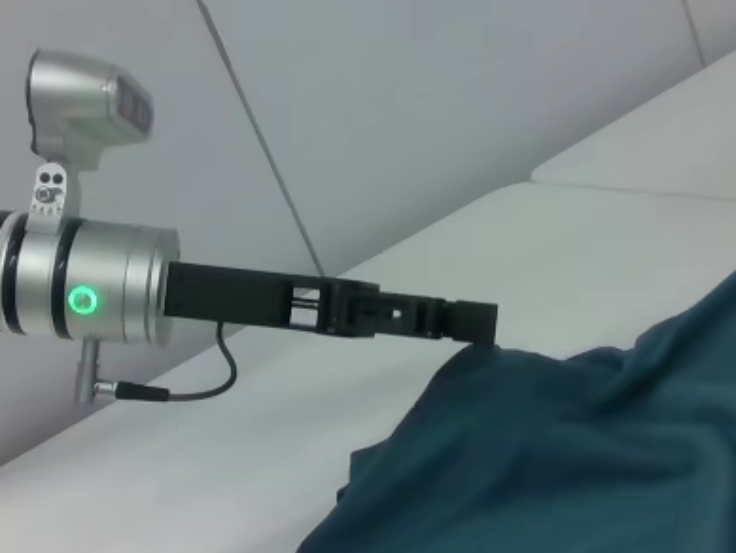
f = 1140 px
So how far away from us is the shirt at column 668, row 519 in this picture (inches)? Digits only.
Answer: 16.6
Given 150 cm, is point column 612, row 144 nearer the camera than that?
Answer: yes
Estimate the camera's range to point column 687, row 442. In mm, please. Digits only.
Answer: 438
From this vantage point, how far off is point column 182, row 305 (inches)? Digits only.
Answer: 18.7
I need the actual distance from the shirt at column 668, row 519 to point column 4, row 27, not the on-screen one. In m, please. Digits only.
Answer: 0.583
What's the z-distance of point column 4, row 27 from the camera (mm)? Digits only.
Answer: 796
